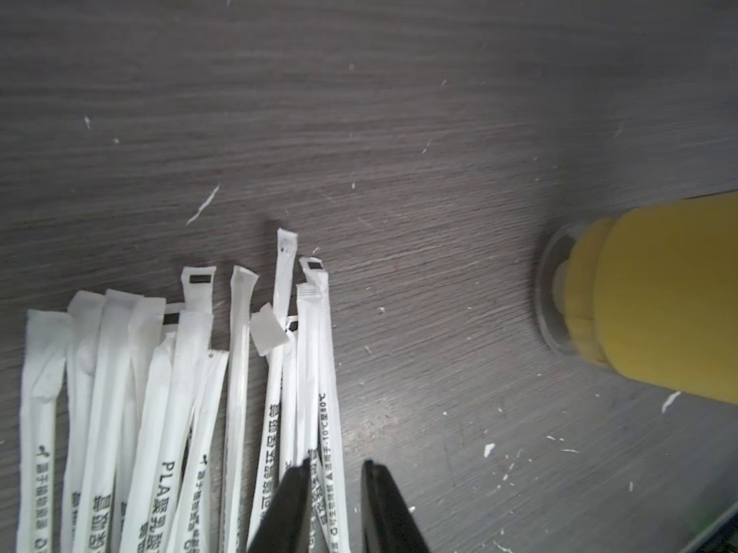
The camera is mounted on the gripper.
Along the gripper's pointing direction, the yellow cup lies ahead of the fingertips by 95 millimetres.
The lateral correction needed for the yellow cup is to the right.
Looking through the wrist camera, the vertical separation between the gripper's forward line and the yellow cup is 9 millimetres up.
